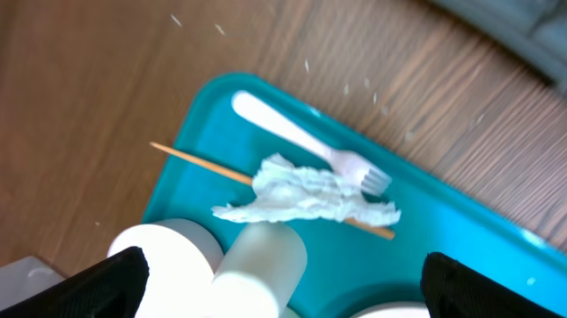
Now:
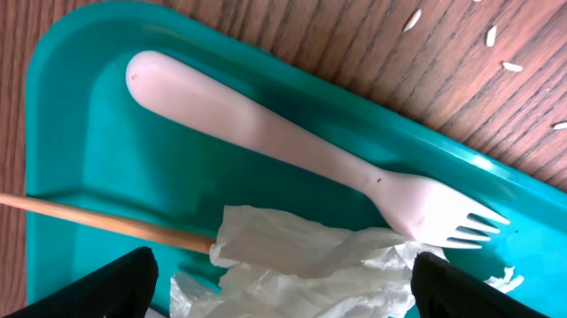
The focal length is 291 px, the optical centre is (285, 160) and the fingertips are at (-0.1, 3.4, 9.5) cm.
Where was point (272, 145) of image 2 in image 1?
[288, 134]
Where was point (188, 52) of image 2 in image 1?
[259, 92]
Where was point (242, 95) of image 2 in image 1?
[278, 113]
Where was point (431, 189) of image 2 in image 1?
[353, 156]
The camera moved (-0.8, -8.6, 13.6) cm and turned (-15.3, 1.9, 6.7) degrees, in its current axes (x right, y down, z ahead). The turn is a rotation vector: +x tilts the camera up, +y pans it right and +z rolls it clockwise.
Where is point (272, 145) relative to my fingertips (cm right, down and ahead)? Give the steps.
Match in image 1: (288, 134)
Lens distortion: small
Corrected for the turn = (288, 134) rotated by (15.3, -1.9, -6.7) degrees = (270, 52)
Shift in y = 52 - 145 = -93 px
Pixels from centre = 52 - 160 = -108 px
Depth = (focal length · move down - pixels from centre · move ahead) / shift = (291 · (-8.6) - (-108) · 13.6) / (-93) = (-2502.6 - (-1468.8)) / (-93) = -1033.8 / (-93) = 11.1 cm
Right of the camera = (x - centre x) · depth / focal length = (272 - 285) · 11.1 / 291 = -0.5 cm
Down from the camera = (y - centre y) · depth / focal length = (145 - 160) · 11.1 / 291 = -0.6 cm
Offset = (right, down, depth) - fingertips = (-0.5, -0.6, 11.1) - (-0.1, 3.4, 9.5) = (-0.4, -4.0, 1.6) cm
If I closed now, would that point be between the fingertips? no
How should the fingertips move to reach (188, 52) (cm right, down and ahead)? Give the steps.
Match in image 1: (259, 92)
Lens distortion: small
Corrected for the turn = (259, 92) rotated by (15.3, -1.9, -6.7) degrees = (232, 7)
Shift in y = 7 - 52 = -45 px
Pixels from centre = 7 - 160 = -153 px
Depth = (focal length · move down - pixels from centre · move ahead) / shift = (291 · (-8.6) - (-153) · 13.6) / (-45) = (-2502.6 - (-2080.8)) / (-45) = -421.8 / (-45) = 9.4 cm
Right of the camera = (x - centre x) · depth / focal length = (188 - 285) · 9.4 / 291 = -3.1 cm
Down from the camera = (y - centre y) · depth / focal length = (52 - 160) · 9.4 / 291 = -3.5 cm
Offset = (right, down, depth) - fingertips = (-3.1, -3.5, 9.4) - (-0.1, 3.4, 9.5) = (-3.0, -6.9, -0.1) cm
If I closed now, would that point be between the fingertips? no
